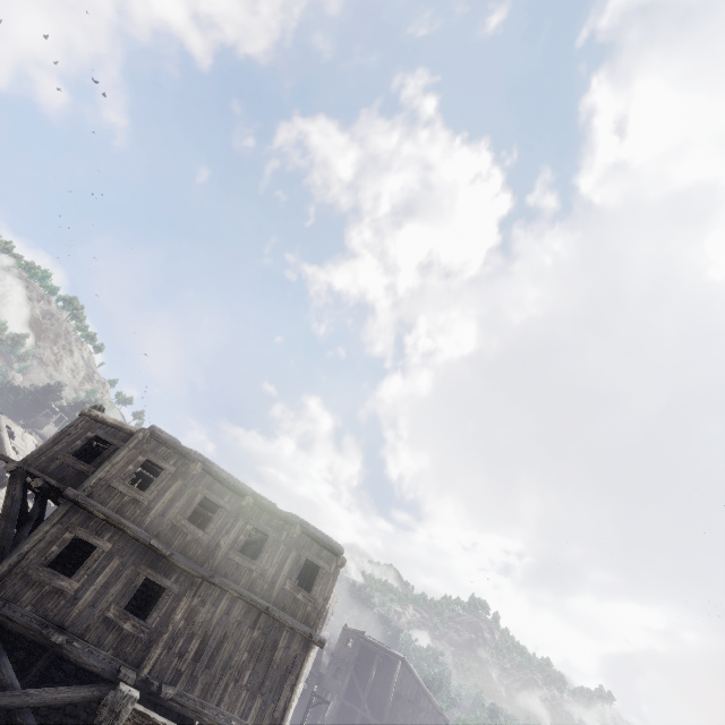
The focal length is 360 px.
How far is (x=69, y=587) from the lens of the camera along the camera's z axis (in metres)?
10.1

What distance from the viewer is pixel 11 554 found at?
9.83 meters

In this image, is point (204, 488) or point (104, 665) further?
point (204, 488)

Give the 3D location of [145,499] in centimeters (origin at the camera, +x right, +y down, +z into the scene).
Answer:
(-714, 449, 1193)

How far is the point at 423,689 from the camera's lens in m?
37.8

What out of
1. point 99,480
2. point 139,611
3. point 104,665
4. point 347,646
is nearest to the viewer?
point 104,665

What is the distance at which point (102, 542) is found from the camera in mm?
10875

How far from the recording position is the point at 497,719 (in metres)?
42.3

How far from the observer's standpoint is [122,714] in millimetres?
4422

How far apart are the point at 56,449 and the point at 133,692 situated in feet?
39.0

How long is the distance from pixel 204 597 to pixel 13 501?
7.08 metres

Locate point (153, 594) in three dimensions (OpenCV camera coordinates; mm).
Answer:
(-9414, 10435, 16328)

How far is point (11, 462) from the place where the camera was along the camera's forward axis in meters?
12.1

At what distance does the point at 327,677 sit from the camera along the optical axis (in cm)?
3769

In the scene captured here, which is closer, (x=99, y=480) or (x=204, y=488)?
(x=99, y=480)

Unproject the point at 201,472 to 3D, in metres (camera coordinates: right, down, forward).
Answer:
(-5.88, 4.03, 13.21)

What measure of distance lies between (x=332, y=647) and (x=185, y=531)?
5519 cm

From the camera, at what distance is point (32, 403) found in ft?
248

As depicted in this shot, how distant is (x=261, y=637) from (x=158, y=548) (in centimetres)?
448

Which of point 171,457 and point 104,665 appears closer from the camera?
point 104,665

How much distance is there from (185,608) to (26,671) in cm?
446

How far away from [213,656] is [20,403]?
89.0m

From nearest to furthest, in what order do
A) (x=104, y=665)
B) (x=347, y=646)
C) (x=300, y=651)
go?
(x=104, y=665), (x=300, y=651), (x=347, y=646)
